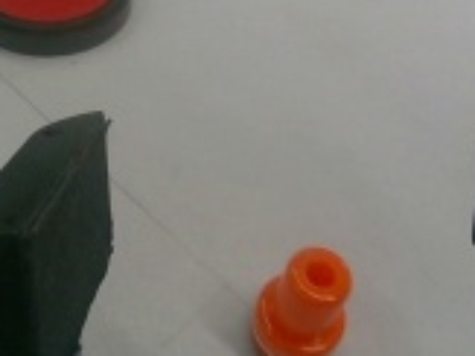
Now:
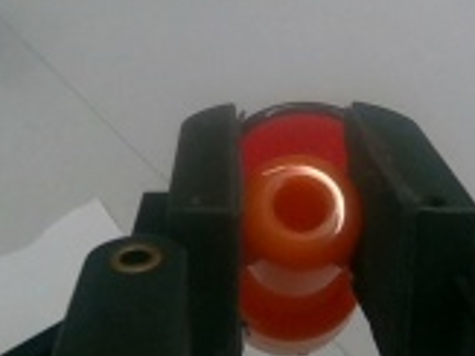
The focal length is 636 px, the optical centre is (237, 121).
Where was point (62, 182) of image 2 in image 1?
out of view
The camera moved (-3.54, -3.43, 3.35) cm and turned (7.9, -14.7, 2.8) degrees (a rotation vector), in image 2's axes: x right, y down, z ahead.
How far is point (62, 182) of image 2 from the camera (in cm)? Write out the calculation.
Same point in image 1: out of view, so can't triangulate
Depth ≈ 26.9 cm
